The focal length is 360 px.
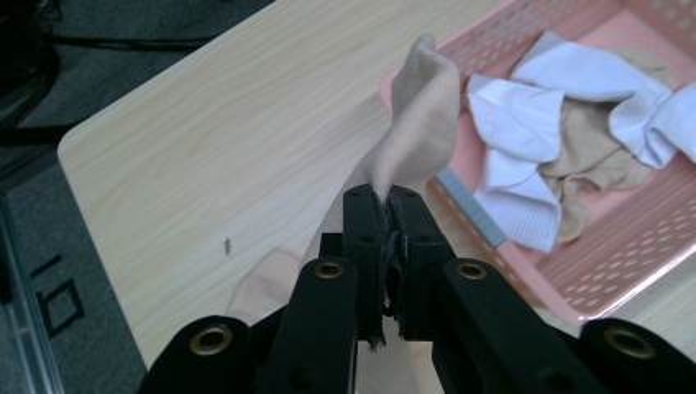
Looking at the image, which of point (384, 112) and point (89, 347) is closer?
point (384, 112)

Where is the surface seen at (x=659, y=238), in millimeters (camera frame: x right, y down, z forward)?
(219, 30, 247)

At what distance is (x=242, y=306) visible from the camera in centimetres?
31.0

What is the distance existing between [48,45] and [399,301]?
5.273ft

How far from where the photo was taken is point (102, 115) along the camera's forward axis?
1.260 feet

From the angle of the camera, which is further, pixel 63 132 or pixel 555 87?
pixel 63 132

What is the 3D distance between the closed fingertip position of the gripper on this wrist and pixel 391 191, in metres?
0.01

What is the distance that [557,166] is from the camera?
0.963 feet

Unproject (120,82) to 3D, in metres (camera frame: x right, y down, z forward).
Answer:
(-0.748, -0.376, 1.169)

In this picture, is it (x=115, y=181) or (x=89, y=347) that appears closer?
(x=115, y=181)

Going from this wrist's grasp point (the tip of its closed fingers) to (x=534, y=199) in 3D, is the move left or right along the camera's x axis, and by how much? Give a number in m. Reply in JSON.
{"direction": "right", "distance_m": 0.143}

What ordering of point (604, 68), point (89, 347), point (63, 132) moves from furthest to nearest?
point (63, 132), point (89, 347), point (604, 68)

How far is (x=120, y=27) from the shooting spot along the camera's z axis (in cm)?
123.9

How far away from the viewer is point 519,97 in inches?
12.28

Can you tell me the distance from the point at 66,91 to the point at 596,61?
1.47 metres

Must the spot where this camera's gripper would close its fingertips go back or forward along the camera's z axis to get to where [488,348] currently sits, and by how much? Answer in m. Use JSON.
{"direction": "back", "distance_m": 0.058}

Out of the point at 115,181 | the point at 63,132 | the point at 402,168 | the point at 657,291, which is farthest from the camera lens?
the point at 63,132

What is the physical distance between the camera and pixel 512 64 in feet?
1.13

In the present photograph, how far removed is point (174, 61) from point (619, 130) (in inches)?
49.26

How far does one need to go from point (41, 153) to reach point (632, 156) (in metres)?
1.49

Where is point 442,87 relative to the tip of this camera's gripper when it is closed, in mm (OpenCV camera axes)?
(23, -45, 12)

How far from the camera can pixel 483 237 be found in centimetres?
23.0

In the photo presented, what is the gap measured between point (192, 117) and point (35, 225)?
3.501ft

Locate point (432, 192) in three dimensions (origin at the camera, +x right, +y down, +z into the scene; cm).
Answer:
(7.8, -0.3, 32.0)

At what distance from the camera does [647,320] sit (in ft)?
0.90

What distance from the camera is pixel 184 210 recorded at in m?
0.34
